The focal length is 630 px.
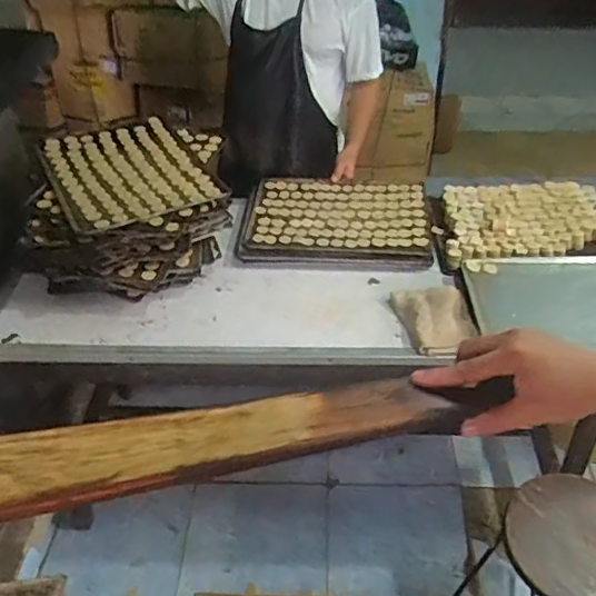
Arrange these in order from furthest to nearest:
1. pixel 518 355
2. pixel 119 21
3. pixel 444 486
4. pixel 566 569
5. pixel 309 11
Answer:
pixel 119 21 > pixel 444 486 > pixel 309 11 > pixel 566 569 > pixel 518 355

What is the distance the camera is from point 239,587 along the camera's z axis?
69.60 inches

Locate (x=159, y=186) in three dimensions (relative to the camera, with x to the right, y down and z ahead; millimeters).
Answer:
(-311, -251, 1407)

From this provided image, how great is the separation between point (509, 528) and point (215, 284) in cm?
83.3

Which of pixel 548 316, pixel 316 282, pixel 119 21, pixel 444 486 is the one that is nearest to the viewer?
pixel 548 316

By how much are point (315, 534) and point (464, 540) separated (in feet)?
1.406

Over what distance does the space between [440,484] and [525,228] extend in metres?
0.822

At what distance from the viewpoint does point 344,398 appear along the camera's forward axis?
56.9 cm

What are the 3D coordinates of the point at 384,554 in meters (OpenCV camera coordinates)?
(0.247, 0.734, 1.793)

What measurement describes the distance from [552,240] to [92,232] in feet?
3.600

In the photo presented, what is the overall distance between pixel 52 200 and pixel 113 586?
1057 millimetres

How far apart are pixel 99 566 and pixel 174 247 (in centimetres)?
96.3

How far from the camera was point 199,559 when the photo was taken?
1.783 metres

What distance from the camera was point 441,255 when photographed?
1.562 m

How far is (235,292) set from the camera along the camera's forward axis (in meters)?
1.475

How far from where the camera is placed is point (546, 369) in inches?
21.47

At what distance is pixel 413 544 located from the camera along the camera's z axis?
1.789 metres

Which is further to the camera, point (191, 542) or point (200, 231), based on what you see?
point (191, 542)

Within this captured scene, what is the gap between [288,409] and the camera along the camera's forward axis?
552 mm

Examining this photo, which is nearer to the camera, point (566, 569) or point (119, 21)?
point (566, 569)

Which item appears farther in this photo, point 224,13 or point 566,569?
point 224,13

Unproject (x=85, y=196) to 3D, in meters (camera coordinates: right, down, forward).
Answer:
(-0.476, -0.227, 1.398)

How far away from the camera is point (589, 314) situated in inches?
53.40
